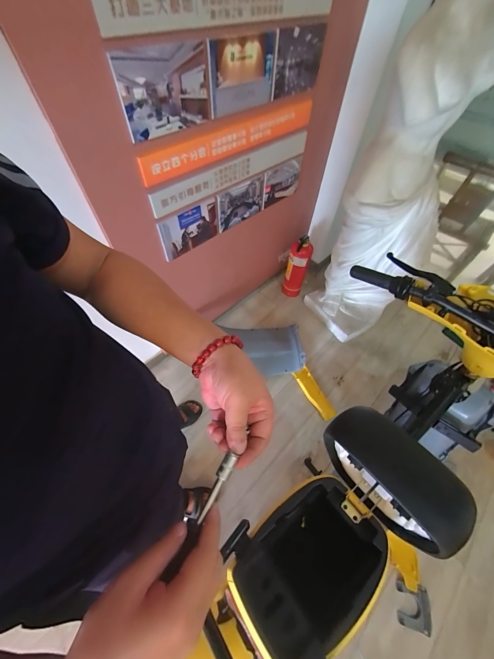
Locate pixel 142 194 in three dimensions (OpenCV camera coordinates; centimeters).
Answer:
(-31.5, -40.6, 77.0)

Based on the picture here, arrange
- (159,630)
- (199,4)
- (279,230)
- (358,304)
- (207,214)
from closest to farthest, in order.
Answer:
(159,630), (199,4), (207,214), (279,230), (358,304)

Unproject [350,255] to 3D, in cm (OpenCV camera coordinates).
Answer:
(49.7, -35.4, 122.4)

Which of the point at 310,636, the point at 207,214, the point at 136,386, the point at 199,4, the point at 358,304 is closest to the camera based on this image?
the point at 136,386

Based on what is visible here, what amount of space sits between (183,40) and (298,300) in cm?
129.2

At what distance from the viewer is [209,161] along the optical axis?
859 mm

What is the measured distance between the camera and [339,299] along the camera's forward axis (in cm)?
157.5

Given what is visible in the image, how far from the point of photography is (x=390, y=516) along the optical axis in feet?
2.00

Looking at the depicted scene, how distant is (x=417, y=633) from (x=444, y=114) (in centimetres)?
170.5

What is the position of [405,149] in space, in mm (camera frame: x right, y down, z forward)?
(563, -641, 909)

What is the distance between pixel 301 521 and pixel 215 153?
1.17 m

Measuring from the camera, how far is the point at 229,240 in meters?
1.17

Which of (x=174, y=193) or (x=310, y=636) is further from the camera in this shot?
(x=174, y=193)

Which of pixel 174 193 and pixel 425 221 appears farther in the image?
pixel 425 221

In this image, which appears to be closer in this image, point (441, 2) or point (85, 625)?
point (85, 625)

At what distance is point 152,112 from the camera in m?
0.65

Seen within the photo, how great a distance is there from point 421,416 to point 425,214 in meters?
0.78

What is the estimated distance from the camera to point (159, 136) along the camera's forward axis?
699 millimetres

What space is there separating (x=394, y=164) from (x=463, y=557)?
60.97 inches

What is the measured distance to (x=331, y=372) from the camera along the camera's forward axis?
4.770 ft

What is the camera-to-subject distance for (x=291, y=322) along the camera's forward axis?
5.279 feet

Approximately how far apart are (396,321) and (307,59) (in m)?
1.38

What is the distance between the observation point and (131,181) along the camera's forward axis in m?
0.73
